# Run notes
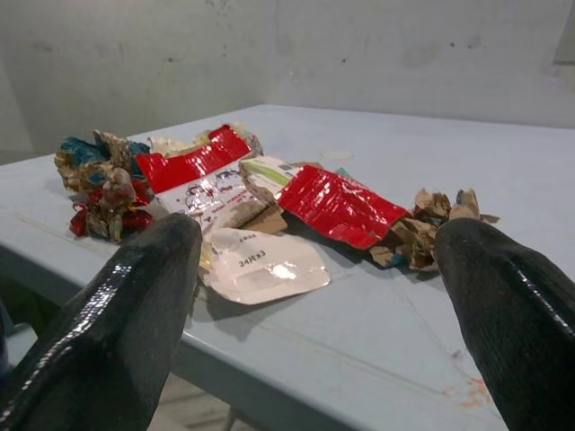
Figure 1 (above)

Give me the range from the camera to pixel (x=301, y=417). 7.2 in
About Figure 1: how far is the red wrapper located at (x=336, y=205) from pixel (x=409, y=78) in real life 26.5 in
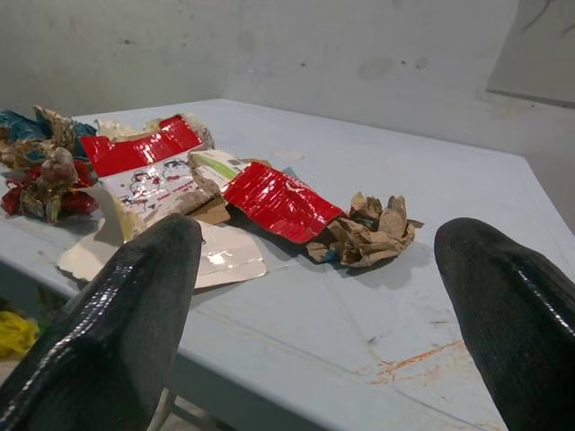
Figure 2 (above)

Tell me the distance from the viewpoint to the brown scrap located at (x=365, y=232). 12.1 in
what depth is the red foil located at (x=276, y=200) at 13.1 in
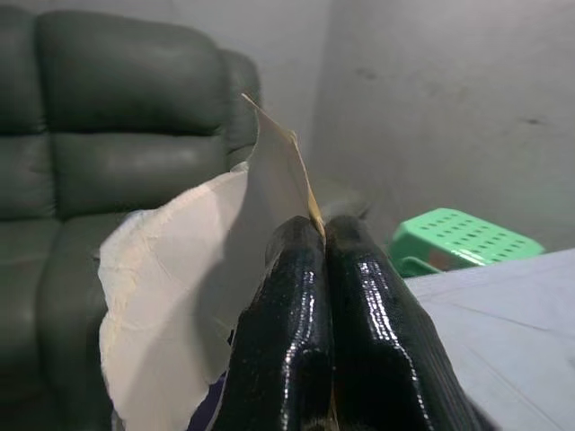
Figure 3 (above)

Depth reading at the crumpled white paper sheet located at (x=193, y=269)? 5.1 in
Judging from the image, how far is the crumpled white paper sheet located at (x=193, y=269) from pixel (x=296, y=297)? 3.0 in
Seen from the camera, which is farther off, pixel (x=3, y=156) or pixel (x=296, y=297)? pixel (x=3, y=156)
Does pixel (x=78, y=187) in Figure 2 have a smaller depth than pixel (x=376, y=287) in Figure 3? no
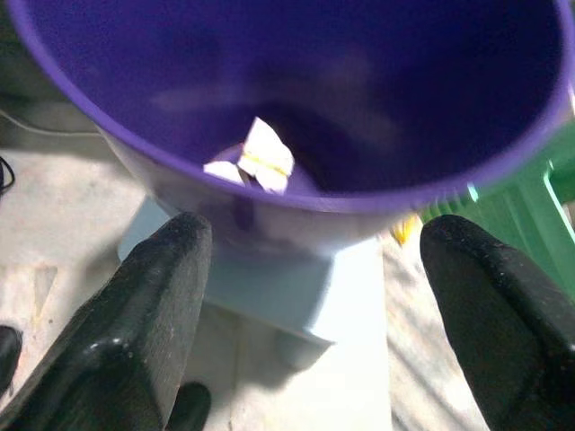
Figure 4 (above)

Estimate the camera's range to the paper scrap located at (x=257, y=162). 17.2 in
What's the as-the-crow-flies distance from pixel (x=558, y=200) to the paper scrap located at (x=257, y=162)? 18.2 in
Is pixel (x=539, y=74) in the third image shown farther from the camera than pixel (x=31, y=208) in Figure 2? yes
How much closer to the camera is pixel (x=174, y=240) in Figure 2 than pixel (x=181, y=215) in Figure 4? 0.8 in
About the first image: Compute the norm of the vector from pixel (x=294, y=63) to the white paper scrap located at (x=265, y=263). 30.9 in
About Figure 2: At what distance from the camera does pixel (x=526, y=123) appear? 32.4 in
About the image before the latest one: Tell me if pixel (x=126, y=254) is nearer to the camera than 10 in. yes
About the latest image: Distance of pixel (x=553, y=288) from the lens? 2.6 in
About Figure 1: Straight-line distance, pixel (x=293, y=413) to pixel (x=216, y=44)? 39.9 in
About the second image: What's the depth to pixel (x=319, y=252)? 12.0 in
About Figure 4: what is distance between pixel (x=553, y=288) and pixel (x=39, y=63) 6.9 in
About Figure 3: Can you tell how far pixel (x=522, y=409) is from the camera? 7.8 in
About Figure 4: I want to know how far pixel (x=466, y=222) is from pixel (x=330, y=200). 1.6 in
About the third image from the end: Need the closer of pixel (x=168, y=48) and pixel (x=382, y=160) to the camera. pixel (x=382, y=160)
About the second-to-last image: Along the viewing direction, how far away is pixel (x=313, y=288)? 2.5 in
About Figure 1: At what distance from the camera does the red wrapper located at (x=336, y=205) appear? 12.3 in
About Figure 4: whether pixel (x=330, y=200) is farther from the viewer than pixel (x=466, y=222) yes
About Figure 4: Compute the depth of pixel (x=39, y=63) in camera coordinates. 5.4 in
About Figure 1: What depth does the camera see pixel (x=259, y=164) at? 15.4 in
